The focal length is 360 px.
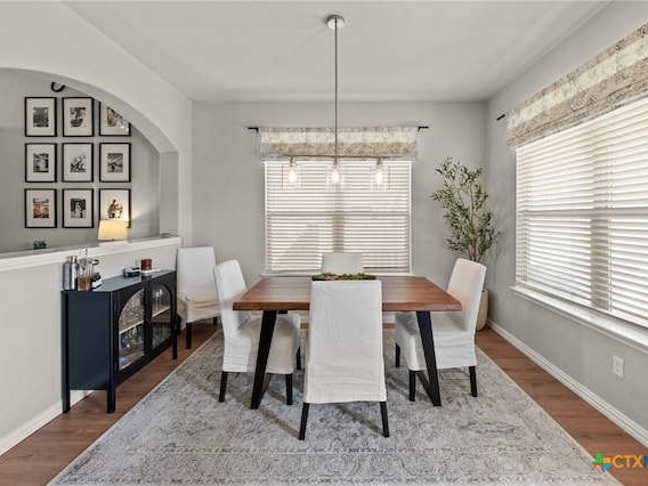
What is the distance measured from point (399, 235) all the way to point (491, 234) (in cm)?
100

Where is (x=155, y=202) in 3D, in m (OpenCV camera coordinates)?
(-1.91, -0.46, 4.07)

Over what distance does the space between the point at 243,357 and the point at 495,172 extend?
3.30 m

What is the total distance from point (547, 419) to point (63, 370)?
122 inches

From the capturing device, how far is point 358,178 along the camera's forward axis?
14.1ft

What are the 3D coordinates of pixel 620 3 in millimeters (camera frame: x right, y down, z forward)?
(1819, -1468, 2202)

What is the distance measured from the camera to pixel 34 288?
84.9 inches

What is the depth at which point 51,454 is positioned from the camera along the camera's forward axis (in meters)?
1.94

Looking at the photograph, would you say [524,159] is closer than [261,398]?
No

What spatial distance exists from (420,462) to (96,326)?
214 centimetres

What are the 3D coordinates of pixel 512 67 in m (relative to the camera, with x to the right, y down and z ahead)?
(1.74, -1.62, 3.31)

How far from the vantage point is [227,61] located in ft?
10.5

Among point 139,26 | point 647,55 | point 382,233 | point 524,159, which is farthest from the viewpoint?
point 382,233

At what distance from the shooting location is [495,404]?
242cm

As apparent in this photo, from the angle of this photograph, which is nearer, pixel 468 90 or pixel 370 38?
pixel 370 38

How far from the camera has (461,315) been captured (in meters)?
2.66

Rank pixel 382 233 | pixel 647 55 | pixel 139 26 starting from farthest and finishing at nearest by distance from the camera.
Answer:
pixel 382 233
pixel 139 26
pixel 647 55

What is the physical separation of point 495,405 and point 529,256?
1.59 m

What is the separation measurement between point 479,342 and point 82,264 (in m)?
3.56

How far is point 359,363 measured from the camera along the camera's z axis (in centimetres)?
199

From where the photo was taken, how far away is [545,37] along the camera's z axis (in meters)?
2.75

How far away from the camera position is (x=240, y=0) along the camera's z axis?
2336 millimetres

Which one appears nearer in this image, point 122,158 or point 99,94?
point 99,94
